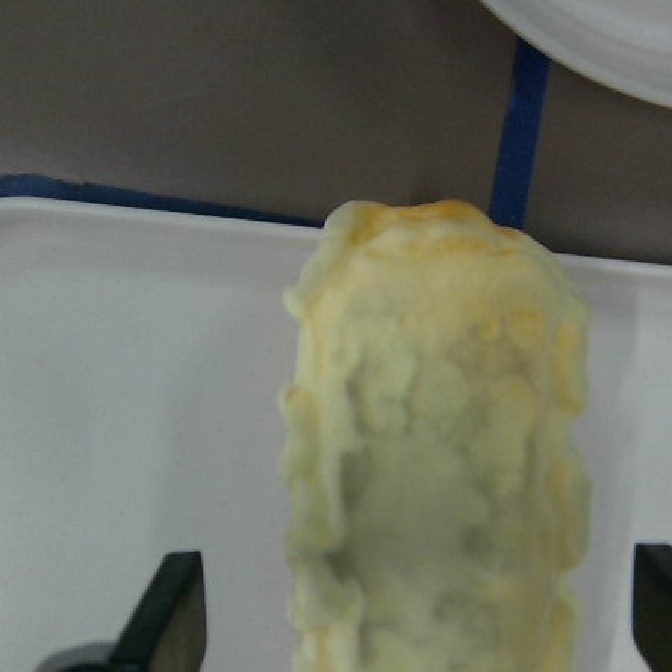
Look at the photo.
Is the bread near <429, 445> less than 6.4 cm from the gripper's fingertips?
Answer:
yes
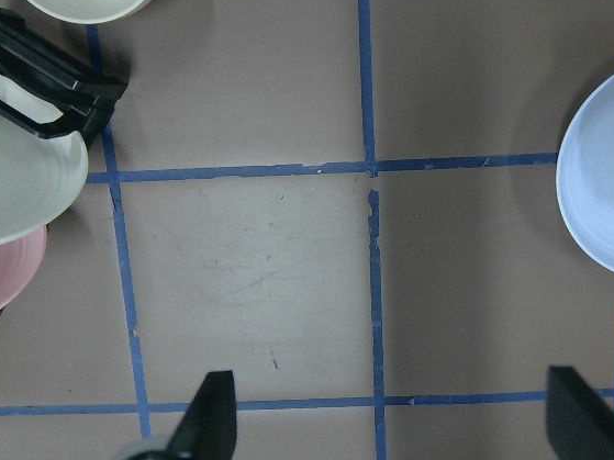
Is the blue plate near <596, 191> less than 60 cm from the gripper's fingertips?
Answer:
yes
